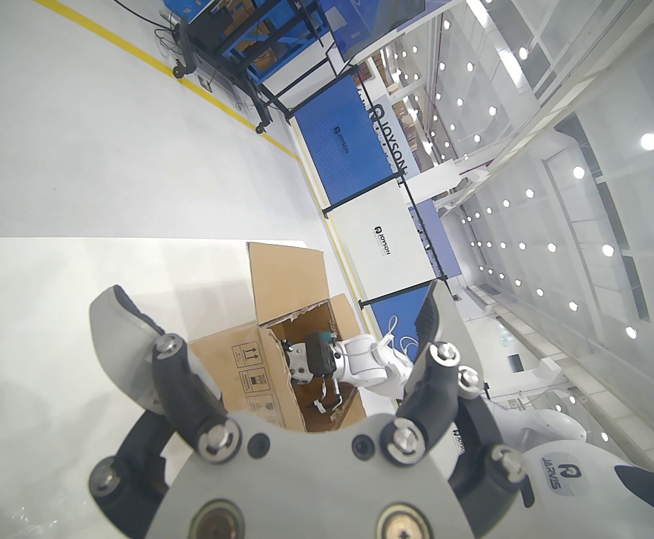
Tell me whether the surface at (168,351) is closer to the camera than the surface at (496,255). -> yes
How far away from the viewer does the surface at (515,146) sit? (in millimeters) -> roughly 4051 millimeters
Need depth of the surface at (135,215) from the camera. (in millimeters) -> roughly 1037 millimeters
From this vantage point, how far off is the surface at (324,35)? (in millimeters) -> roughly 2269 millimeters
